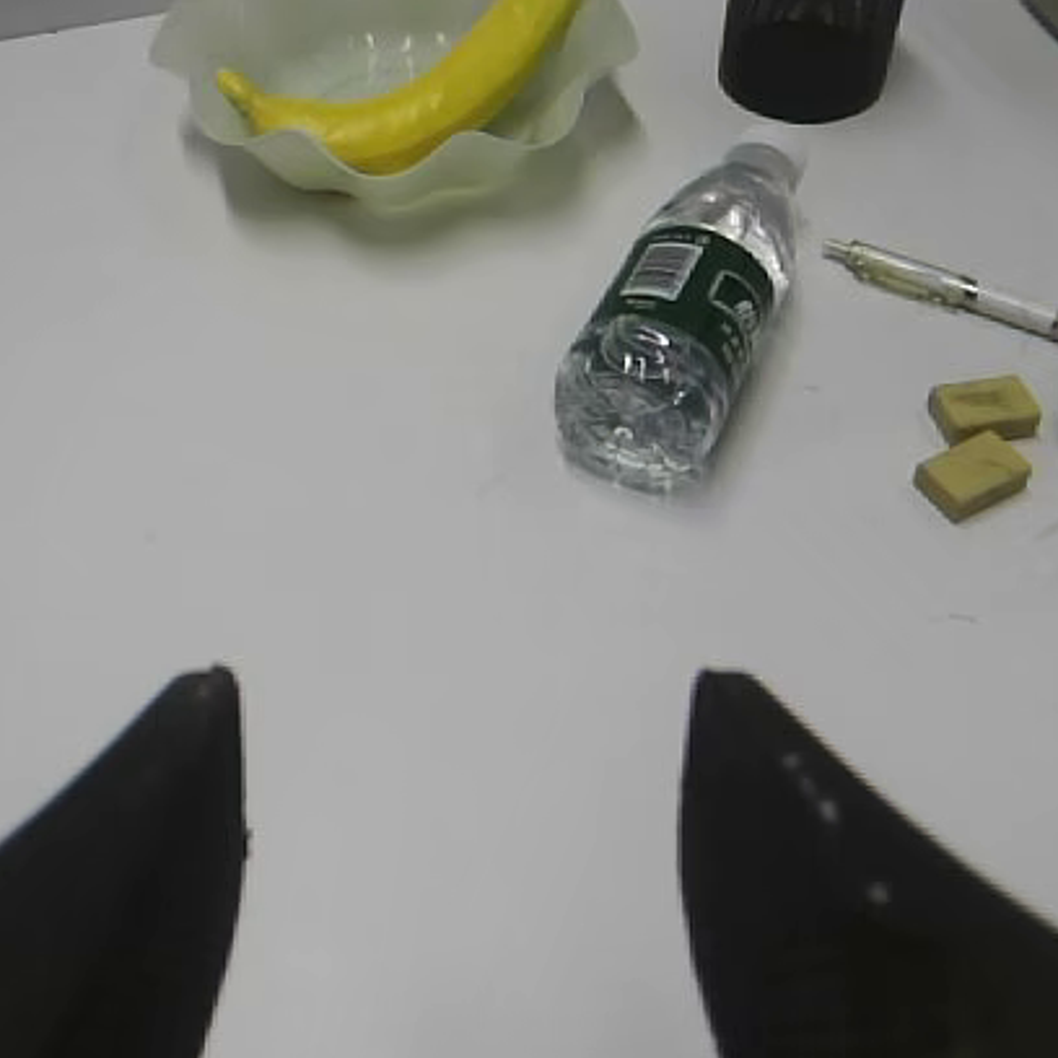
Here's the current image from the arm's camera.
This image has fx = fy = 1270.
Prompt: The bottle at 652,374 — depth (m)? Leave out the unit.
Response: 0.42

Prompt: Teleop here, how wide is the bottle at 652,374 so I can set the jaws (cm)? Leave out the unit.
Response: 6

